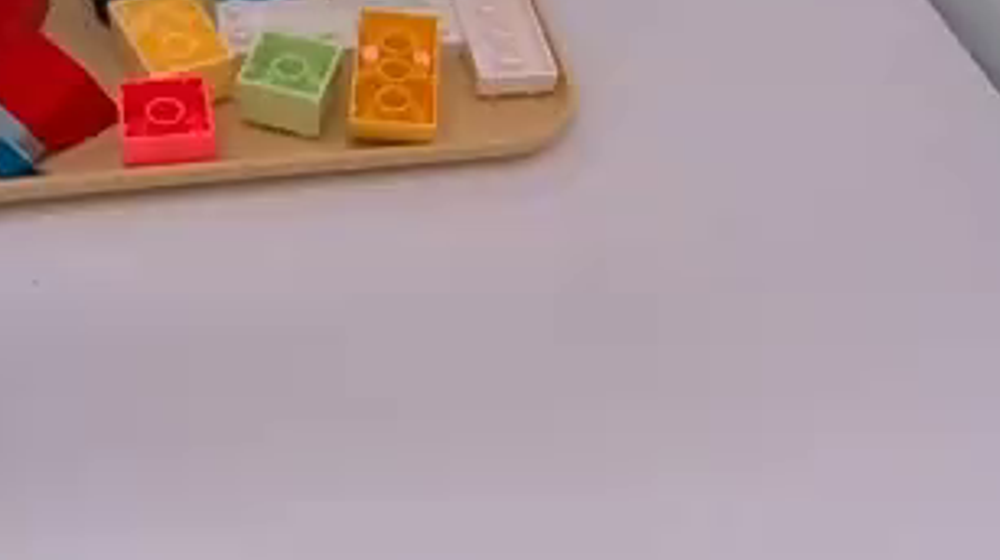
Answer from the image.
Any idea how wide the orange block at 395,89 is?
1.3 inches
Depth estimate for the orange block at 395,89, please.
18.6 inches
